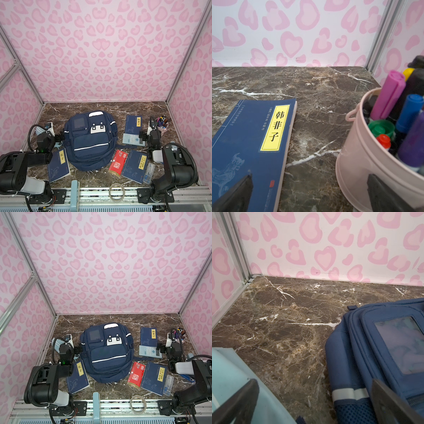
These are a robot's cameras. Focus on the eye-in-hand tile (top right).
How close are the fingertips to the navy book near (243,152), distance-wise?
~5.2 inches
